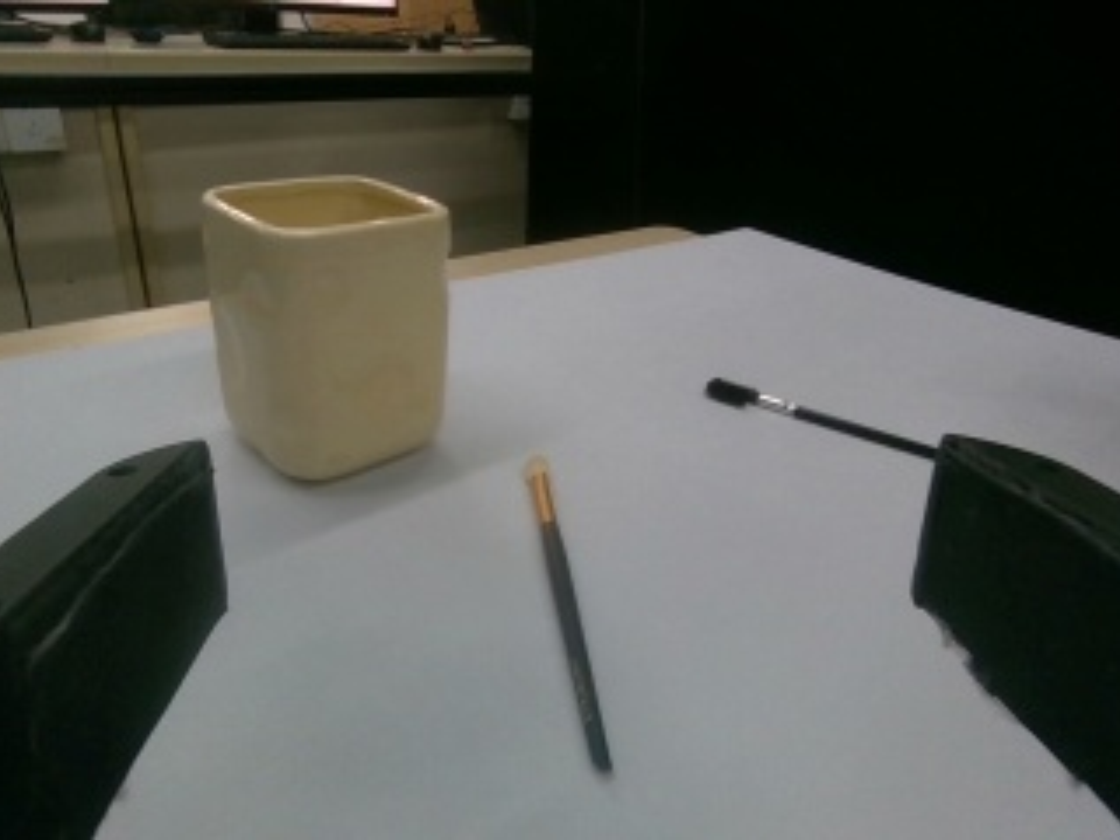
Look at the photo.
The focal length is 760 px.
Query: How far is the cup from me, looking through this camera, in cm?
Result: 27.1 cm
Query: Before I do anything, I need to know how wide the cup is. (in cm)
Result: 9.5 cm
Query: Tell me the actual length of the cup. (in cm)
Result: 13.8 cm
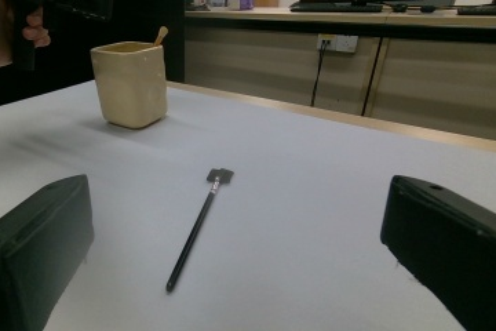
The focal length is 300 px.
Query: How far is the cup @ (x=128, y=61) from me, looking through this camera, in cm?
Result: 38.9 cm
